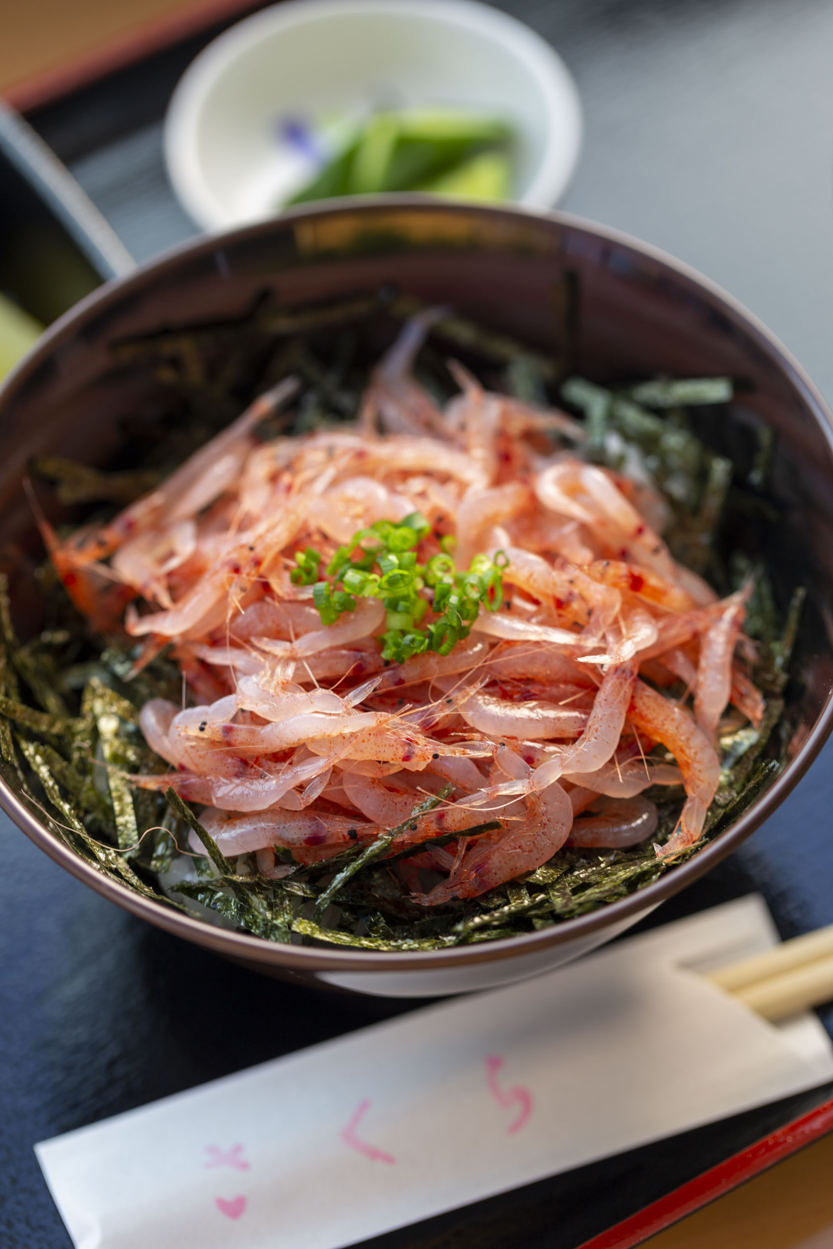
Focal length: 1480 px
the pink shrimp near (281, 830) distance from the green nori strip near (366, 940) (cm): 2.4
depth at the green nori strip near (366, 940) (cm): 23.2
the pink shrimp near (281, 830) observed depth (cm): 24.2
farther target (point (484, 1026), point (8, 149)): point (8, 149)
